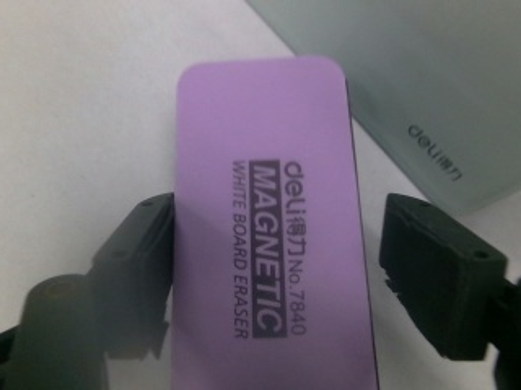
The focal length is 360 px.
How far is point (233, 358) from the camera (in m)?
0.086
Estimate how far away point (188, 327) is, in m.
0.077
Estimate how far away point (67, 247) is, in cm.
12.3
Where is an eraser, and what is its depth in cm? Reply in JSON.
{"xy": [262, 122], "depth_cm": 8.4}
